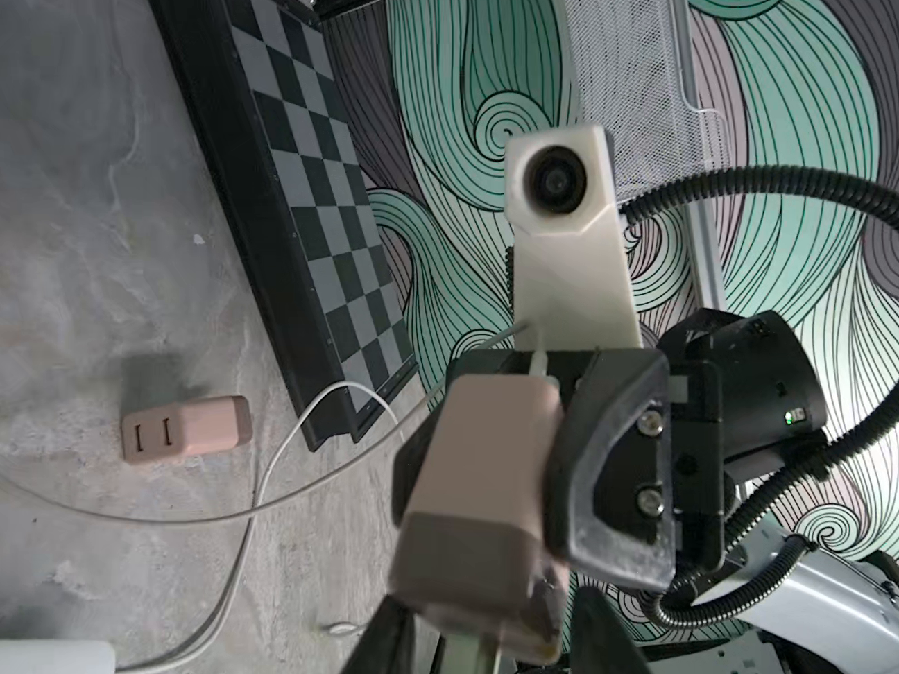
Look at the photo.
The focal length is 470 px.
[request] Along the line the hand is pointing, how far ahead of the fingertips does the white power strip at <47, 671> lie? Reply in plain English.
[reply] Along the tool axis, the white power strip at <47, 671> sits beyond the tool tip by 1.3 inches.
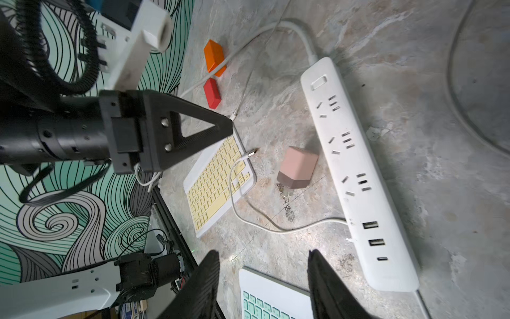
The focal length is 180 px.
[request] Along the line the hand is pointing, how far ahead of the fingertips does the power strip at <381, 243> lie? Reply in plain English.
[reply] Along the tool axis, the power strip at <381, 243> sits beyond the tool tip by 1.9 inches.
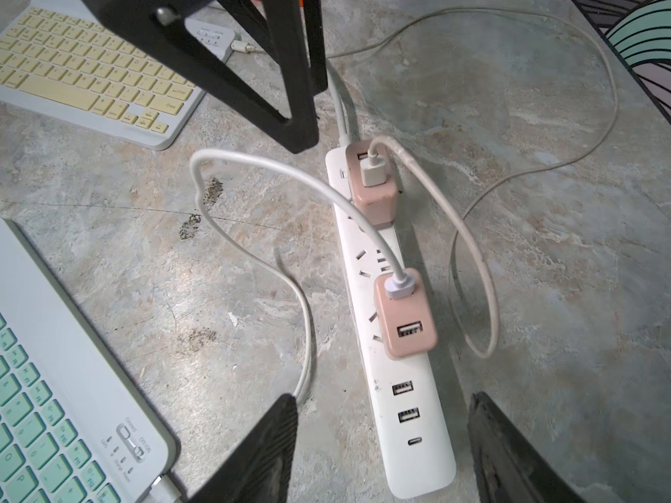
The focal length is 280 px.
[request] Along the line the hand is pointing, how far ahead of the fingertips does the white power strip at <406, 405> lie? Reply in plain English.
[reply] Along the tool axis, the white power strip at <406, 405> sits beyond the tool tip by 1.9 inches.
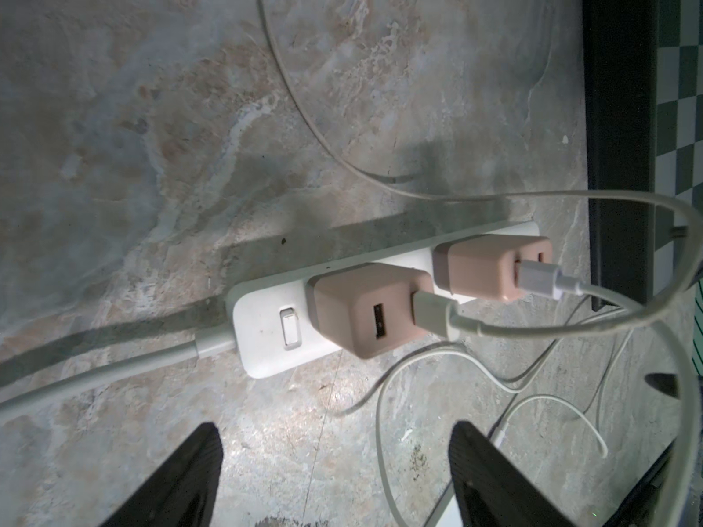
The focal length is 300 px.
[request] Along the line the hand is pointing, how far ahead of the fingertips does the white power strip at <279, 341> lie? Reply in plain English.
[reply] Along the tool axis, the white power strip at <279, 341> sits beyond the tool tip by 1.9 inches.
